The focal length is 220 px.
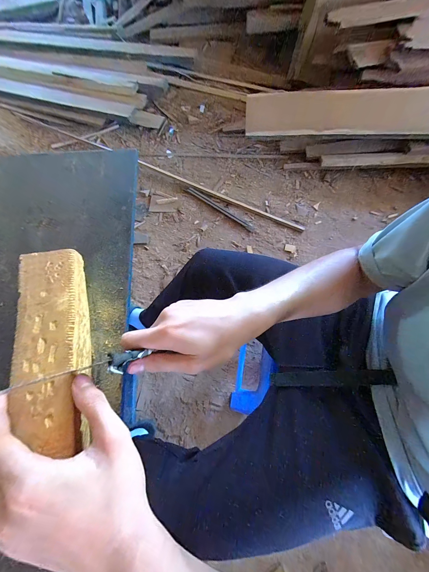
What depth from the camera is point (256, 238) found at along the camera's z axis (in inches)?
44.80

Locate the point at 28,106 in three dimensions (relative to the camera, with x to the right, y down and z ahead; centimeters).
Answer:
(-116.9, -113.0, 140.6)

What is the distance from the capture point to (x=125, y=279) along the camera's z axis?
0.271 meters

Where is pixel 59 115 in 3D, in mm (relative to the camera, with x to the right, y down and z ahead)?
(-994, -1090, 1428)

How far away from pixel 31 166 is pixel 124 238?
19.8 centimetres

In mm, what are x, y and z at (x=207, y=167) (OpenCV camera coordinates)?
(-41, -697, 1311)

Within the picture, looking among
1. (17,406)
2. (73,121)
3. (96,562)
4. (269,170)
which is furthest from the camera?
(73,121)

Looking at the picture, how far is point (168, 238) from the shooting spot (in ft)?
3.826

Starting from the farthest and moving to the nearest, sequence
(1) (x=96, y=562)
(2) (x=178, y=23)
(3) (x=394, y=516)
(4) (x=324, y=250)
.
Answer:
(2) (x=178, y=23) > (4) (x=324, y=250) > (3) (x=394, y=516) > (1) (x=96, y=562)

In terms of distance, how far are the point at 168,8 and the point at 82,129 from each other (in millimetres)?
1057

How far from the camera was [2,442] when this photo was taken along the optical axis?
0.516ft

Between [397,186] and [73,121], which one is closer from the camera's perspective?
[397,186]

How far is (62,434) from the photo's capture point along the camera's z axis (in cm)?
18.2

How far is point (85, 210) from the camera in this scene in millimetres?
304

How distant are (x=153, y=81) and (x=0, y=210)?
1717 mm

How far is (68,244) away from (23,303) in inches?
3.96

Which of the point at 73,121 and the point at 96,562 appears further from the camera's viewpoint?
the point at 73,121

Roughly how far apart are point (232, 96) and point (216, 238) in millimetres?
1040

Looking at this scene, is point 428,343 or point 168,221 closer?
point 428,343

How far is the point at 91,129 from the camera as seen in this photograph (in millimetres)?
1429

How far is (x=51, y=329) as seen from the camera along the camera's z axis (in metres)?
0.208

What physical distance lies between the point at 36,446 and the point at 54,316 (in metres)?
0.105

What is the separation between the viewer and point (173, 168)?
1309 millimetres
